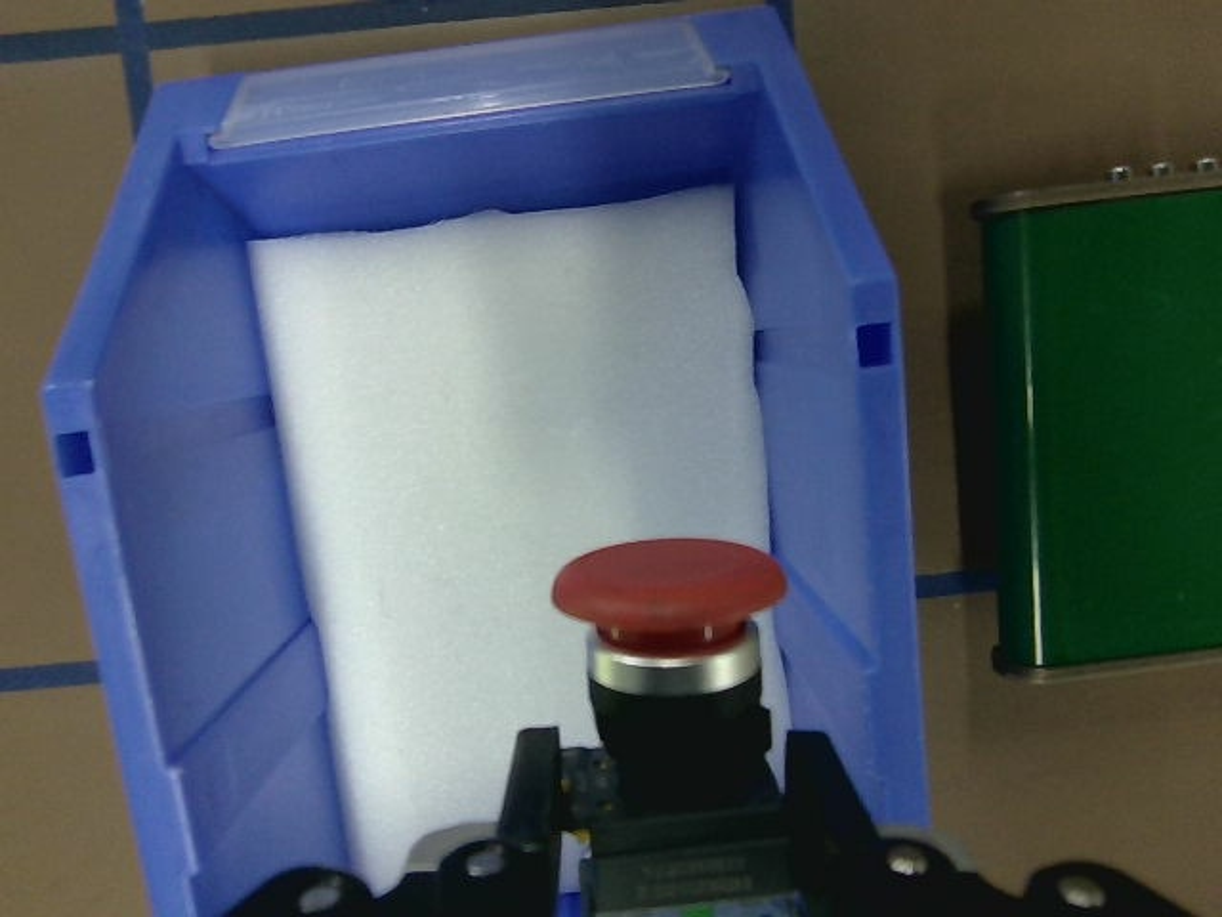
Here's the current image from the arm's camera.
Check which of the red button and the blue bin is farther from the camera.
the blue bin
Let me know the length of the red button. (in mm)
roughly 37 millimeters
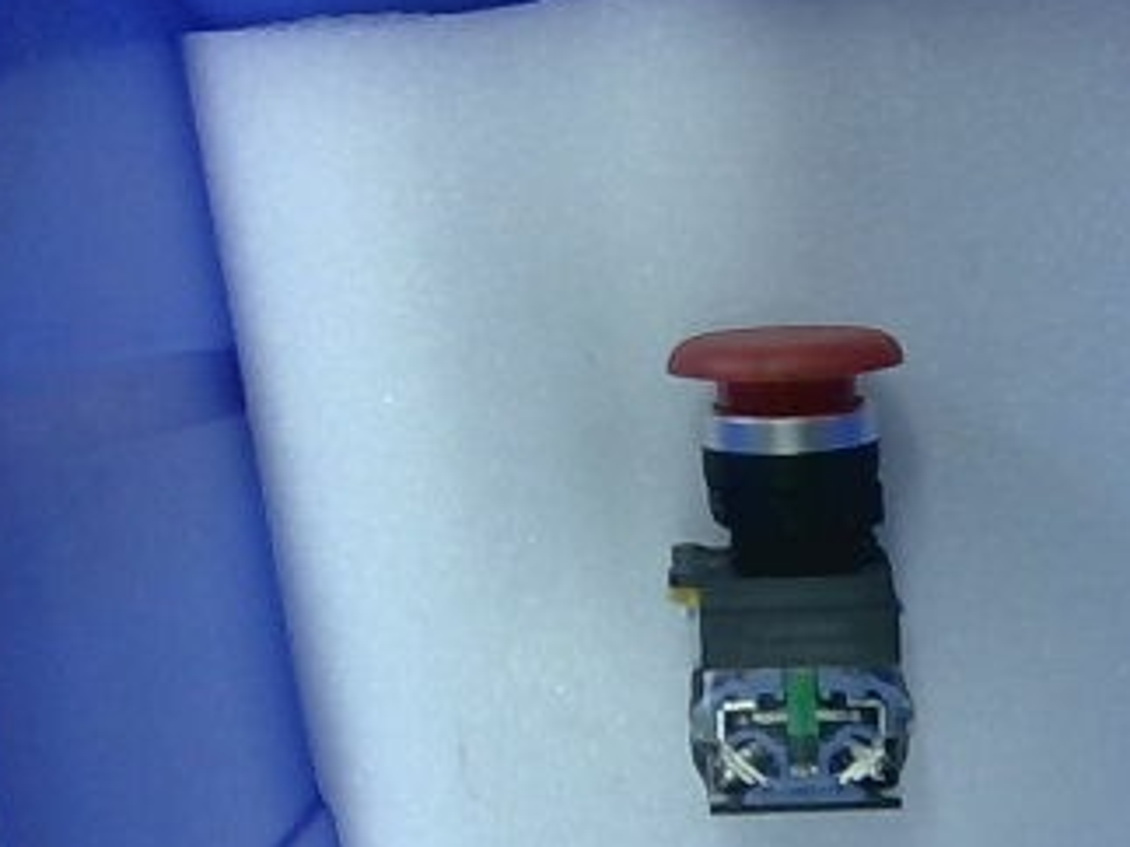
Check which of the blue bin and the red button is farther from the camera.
the red button
